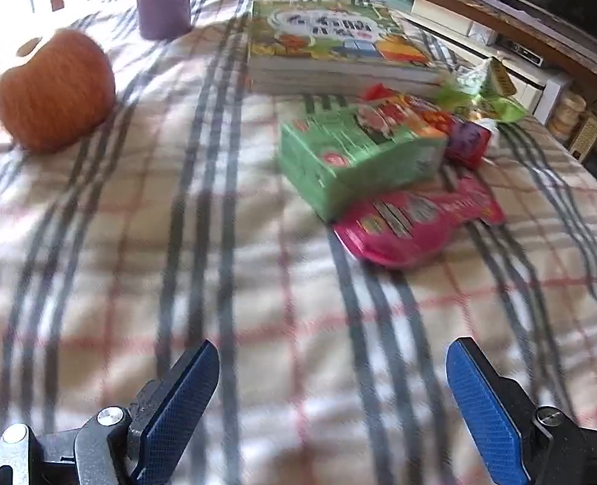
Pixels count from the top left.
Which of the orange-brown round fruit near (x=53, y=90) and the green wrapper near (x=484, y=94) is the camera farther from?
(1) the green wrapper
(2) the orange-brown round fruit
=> (1) the green wrapper
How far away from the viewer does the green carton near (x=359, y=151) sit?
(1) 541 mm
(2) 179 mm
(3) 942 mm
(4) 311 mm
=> (2) 179 mm
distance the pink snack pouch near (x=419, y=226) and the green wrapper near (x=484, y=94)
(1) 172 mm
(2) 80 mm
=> (1) 172 mm
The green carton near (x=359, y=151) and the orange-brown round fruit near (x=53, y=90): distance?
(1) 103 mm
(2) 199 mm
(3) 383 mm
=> (2) 199 mm
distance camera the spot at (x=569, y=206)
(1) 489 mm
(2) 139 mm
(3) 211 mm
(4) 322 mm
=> (3) 211 mm
